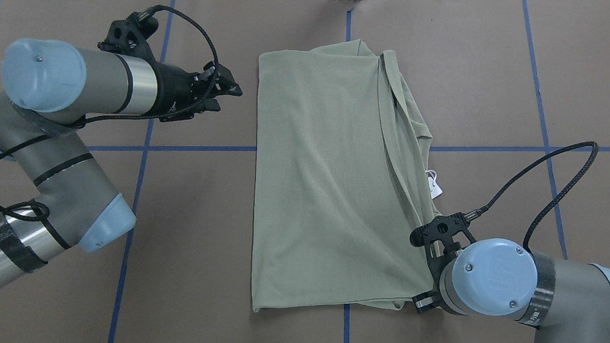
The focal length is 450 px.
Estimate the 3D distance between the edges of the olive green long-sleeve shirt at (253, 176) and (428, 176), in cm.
33.6
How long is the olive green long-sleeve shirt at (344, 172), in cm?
55.8
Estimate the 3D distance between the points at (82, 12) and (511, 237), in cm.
105.2
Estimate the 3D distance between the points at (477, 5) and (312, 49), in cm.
40.0
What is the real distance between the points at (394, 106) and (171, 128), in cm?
45.4
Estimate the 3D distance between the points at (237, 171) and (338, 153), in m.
0.201
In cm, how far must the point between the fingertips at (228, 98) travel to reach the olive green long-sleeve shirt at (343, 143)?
23.4
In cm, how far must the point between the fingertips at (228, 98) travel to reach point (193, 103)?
12.9
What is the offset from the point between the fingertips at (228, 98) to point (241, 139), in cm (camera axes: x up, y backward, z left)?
-5.3, -12.8, 1.1
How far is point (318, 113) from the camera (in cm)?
91.6
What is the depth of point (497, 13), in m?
1.024
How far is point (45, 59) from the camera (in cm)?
46.2
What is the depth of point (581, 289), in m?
0.455
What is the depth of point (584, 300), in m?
0.453
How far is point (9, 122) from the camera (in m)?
0.524
